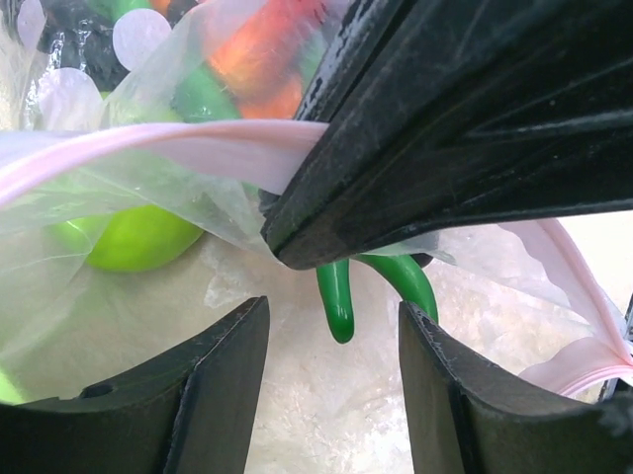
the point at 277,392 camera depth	0.23 m
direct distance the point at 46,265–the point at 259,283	0.11 m
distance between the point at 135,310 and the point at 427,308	0.15 m
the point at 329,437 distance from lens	0.23 m
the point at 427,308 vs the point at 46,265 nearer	The point at 427,308
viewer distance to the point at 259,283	0.25 m
